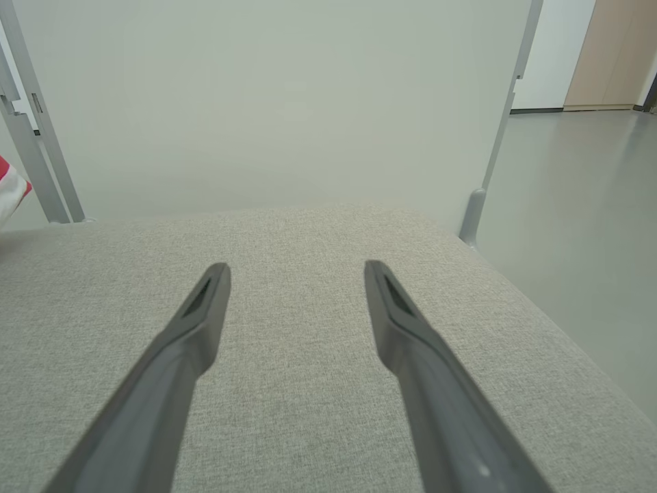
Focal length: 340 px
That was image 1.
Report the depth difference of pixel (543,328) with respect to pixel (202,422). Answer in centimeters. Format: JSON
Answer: {"result_cm": 11.3}
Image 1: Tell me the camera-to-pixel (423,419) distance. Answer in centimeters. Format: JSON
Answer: {"result_cm": 7.0}
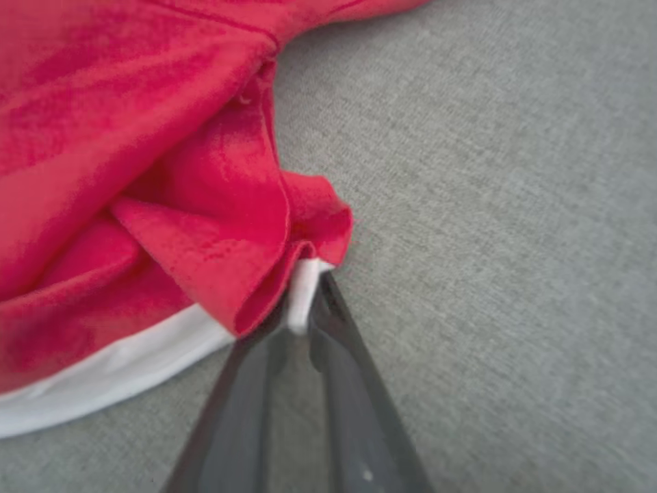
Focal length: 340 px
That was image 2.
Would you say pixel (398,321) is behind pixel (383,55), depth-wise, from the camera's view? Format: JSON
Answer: {"result": false}
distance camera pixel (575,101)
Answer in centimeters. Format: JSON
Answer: {"result_cm": 11.6}
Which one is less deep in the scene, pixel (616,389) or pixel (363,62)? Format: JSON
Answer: {"result": "pixel (616,389)"}
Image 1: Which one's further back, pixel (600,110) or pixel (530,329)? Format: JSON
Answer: {"result": "pixel (600,110)"}
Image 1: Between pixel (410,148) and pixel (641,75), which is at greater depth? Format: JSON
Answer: {"result": "pixel (641,75)"}
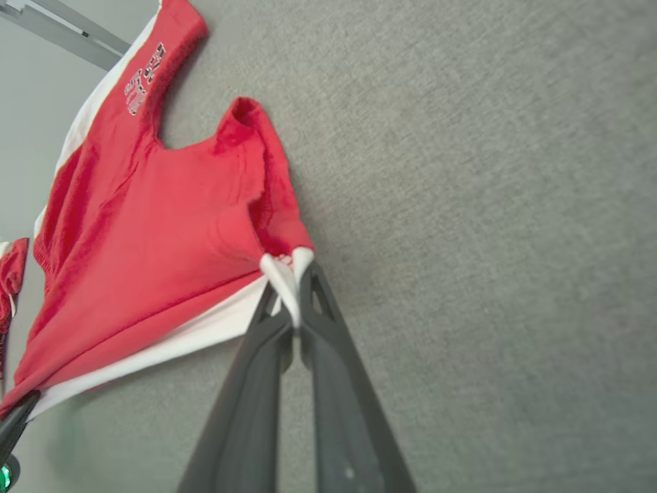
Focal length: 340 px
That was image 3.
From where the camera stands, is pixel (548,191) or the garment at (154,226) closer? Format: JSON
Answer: {"result": "pixel (548,191)"}
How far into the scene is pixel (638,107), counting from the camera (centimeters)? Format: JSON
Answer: {"result_cm": 11.0}
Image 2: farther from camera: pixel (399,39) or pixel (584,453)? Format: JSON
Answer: {"result": "pixel (399,39)"}
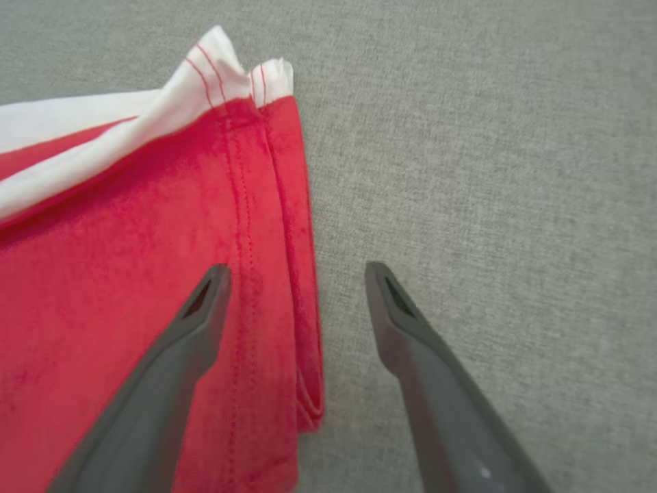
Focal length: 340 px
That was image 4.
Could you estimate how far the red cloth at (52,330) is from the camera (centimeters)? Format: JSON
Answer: {"result_cm": 10.9}
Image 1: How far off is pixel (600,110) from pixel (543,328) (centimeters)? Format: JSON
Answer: {"result_cm": 460.0}
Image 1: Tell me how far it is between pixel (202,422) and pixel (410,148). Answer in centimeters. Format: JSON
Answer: {"result_cm": 74.9}
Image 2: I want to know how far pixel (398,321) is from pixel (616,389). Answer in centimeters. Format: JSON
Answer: {"result_cm": 5.5}
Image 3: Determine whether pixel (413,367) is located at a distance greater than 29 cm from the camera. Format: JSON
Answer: {"result": false}
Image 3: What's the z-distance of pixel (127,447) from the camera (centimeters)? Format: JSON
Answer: {"result_cm": 23.2}
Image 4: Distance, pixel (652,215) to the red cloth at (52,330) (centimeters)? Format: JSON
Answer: {"result_cm": 21.9}
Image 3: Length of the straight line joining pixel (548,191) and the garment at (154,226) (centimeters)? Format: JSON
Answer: {"result_cm": 20.4}
